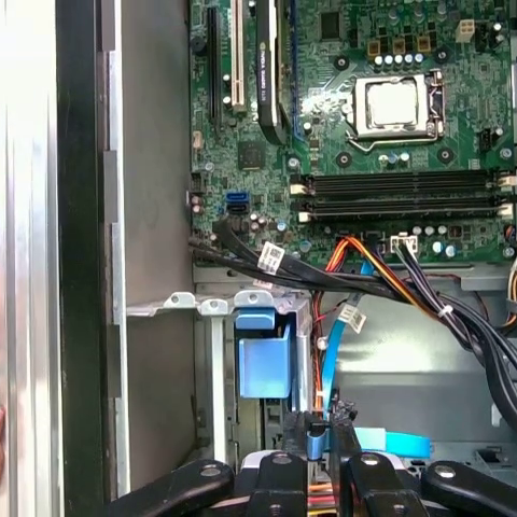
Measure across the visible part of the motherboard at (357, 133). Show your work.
Actual size ~ 24.3 cm
Opposite edges: (192, 133), (513, 133)
Size in pixels = 513 - 192 = 321 px
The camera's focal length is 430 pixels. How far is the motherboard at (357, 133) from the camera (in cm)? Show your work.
Distance = focal length * actual size / size in pixels = 430 * 24.3 / 321 = 32.6 cm
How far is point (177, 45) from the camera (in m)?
0.313
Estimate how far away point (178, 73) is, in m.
0.314
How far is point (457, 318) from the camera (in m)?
0.263
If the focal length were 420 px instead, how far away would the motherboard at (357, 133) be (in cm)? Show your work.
Distance = focal length * actual size / size in pixels = 420 * 24.3 / 321 = 31.8 cm
